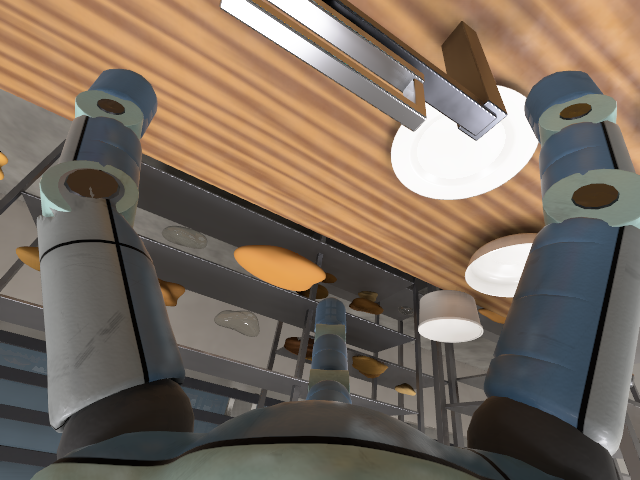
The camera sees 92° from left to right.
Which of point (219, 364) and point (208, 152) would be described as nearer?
point (208, 152)

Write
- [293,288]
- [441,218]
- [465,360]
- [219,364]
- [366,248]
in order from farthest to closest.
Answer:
[465,360] → [219,364] → [293,288] → [366,248] → [441,218]

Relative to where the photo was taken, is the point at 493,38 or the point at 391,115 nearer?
the point at 391,115

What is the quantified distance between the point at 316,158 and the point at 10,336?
8.721 feet

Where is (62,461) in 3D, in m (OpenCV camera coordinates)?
(-0.032, 0.028, 0.039)

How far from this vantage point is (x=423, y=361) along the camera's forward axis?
147.74 inches

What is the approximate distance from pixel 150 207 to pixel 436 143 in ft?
5.46

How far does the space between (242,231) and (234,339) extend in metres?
1.43

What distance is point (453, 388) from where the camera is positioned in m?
1.87

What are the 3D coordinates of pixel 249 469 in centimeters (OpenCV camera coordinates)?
(-0.6, 1.9, 2.6)

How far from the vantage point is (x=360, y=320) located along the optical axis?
65.82 inches

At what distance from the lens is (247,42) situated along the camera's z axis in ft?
1.67

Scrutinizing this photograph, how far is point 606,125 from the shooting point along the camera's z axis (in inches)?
2.93

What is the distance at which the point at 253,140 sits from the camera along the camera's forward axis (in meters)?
0.67

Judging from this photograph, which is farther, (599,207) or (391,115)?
(391,115)

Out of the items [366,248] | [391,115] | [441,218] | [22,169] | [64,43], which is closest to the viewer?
[391,115]

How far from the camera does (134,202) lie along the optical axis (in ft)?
0.23

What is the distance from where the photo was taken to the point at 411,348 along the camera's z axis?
148.02 inches

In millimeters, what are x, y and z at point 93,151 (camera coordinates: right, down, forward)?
(-55, -21, 74)

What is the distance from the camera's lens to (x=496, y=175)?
625 millimetres

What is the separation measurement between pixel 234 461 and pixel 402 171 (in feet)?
2.20

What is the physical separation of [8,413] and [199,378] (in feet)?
3.84

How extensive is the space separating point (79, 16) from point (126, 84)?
632 mm
